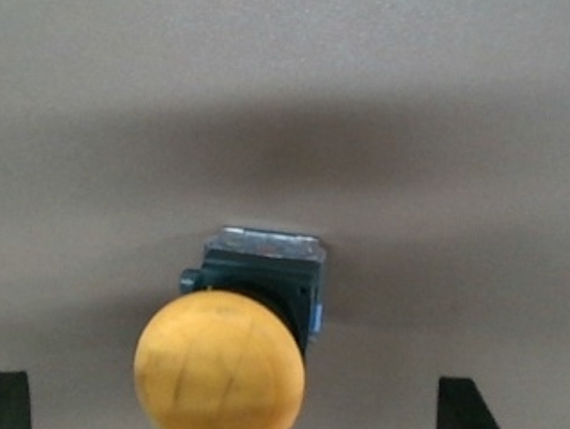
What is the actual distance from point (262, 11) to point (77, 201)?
0.087 meters

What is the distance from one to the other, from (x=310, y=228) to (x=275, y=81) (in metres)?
0.049

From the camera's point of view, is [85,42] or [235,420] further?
[85,42]

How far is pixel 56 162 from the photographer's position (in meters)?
0.228

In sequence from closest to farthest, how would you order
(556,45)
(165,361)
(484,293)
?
(165,361) → (556,45) → (484,293)

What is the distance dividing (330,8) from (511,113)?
66mm

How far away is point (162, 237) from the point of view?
0.233 metres

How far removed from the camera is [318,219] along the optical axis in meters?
0.228

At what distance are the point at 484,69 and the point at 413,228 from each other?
0.056 metres

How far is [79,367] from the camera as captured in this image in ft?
0.806

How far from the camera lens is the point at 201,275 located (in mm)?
203

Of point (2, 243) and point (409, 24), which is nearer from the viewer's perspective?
point (409, 24)

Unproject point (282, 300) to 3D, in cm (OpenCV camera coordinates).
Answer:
(-0.1, 2.3, 19.3)

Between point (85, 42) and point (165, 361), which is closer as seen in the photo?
point (165, 361)

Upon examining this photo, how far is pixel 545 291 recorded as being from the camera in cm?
23.0

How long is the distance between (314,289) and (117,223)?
72 millimetres

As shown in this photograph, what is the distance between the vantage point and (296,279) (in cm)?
19.8

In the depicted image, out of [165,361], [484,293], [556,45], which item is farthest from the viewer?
[484,293]

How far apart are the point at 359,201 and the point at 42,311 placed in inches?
4.51

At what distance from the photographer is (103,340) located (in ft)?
0.797

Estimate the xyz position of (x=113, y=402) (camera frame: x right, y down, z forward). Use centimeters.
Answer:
(-6.0, 6.5, 24.9)

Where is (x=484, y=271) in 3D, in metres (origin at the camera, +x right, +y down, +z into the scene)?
(0.065, 0.018, 0.230)

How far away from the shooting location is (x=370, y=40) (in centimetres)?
21.3
